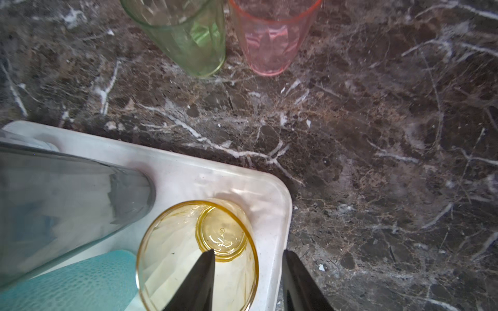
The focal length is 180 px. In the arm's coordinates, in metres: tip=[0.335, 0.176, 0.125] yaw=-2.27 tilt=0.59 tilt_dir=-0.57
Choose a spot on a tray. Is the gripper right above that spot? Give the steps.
Tray: pixel (187, 177)
Going straight down, the gripper lands at: (253, 219)
Error right in the image ≈ -0.079 m
Error up in the image ≈ 0.046 m
Image right, in the arm's axes = (cos(yaw), sin(yaw)) = (cos(-2.27), sin(-2.27)) = (-0.644, -0.765)
Image up, in the arm's axes = (-sin(yaw), cos(yaw)) = (0.765, -0.644)
Move = error right * image right + error up * image up = -0.079 * (-0.644, -0.765) + 0.046 * (0.765, -0.644) = (0.086, 0.031) m
Goal = tip + move = (0.335, 0.176) + (0.086, 0.031) = (0.421, 0.207) m
Length of the move = sqrt(0.086^2 + 0.031^2) = 0.091 m
Lined up (within 0.02 m)? 0.091 >= 0.02, so no
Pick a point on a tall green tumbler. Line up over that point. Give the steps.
Tall green tumbler: pixel (184, 25)
Going straight down, the gripper lands at: (253, 219)
Error right in the image ≈ -0.049 m
Error up in the image ≈ 0.155 m
Image right, in the arm's axes = (cos(yaw), sin(yaw)) = (cos(-2.27), sin(-2.27)) = (-0.644, -0.765)
Image up, in the arm's axes = (-sin(yaw), cos(yaw)) = (0.765, -0.644)
Move = error right * image right + error up * image up = -0.049 * (-0.644, -0.765) + 0.155 * (0.765, -0.644) = (0.150, -0.062) m
Goal = tip + move = (0.335, 0.176) + (0.150, -0.062) = (0.485, 0.114) m
Length of the move = sqrt(0.150^2 + (-0.062)^2) = 0.162 m
Lined up already (within 0.02 m)? 0.162 >= 0.02, so no
